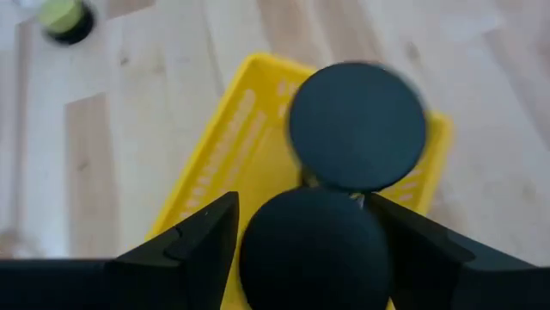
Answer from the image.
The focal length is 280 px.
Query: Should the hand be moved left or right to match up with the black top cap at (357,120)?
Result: right
